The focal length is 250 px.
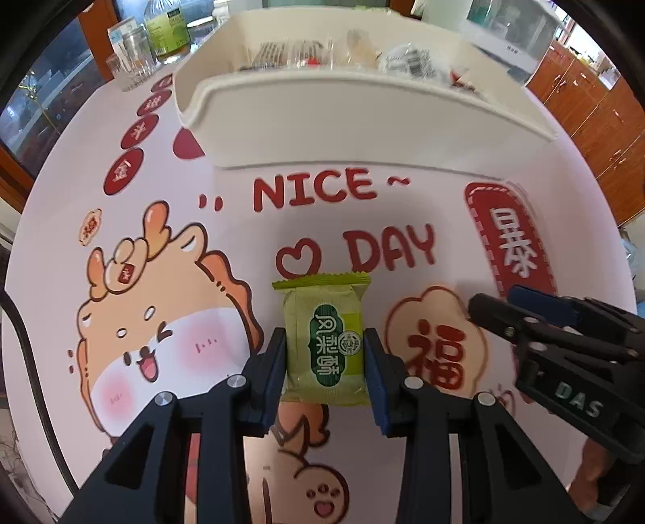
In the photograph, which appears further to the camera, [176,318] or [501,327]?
[176,318]

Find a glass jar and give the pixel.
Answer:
(134,55)

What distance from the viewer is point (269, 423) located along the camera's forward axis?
0.067 meters

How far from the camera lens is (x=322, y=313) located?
0.367 feet

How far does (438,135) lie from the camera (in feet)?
0.472

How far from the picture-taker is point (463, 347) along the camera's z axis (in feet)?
0.475

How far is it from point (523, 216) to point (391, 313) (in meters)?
0.186

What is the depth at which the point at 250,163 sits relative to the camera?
172 millimetres

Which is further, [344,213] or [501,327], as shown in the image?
[344,213]

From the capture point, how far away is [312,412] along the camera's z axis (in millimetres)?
129

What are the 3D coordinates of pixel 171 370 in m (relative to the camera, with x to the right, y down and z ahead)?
(-0.097, 0.063, 0.130)

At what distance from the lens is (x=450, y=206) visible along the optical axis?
179 mm

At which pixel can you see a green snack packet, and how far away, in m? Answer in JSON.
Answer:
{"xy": [324, 343], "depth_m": 0.107}

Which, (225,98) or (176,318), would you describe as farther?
(176,318)

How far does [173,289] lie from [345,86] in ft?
0.544

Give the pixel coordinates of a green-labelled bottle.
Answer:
(167, 30)

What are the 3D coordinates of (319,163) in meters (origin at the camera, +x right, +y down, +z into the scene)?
(-0.001, -0.087, 0.183)

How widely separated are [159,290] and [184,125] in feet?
0.369

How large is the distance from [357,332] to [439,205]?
13.2cm

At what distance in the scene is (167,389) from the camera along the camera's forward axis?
0.414 ft
